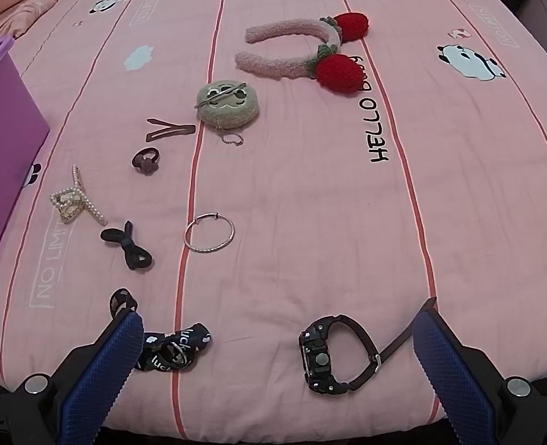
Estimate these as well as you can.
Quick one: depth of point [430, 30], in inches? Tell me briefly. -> The distance from the camera to point [430, 30] is 19.2 in.
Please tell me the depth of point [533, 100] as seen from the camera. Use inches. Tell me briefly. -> Point [533, 100] is at a depth of 15.7 in.
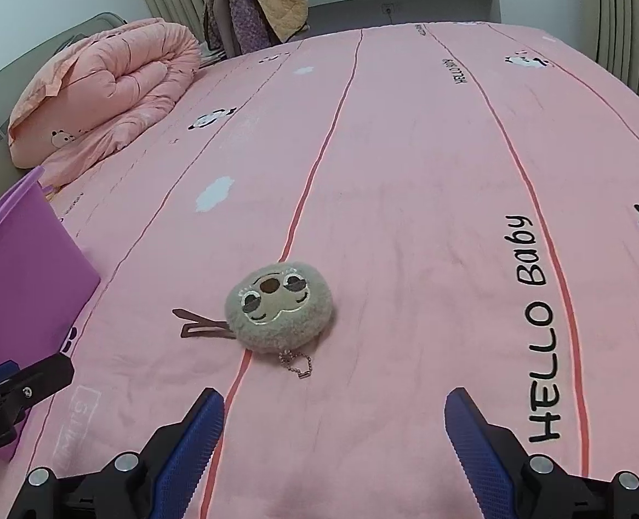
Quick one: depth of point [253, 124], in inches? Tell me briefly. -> The distance from the camera to point [253, 124] is 23.7 in.
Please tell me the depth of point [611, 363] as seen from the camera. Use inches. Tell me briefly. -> Point [611, 363] is at a depth of 6.3 in.
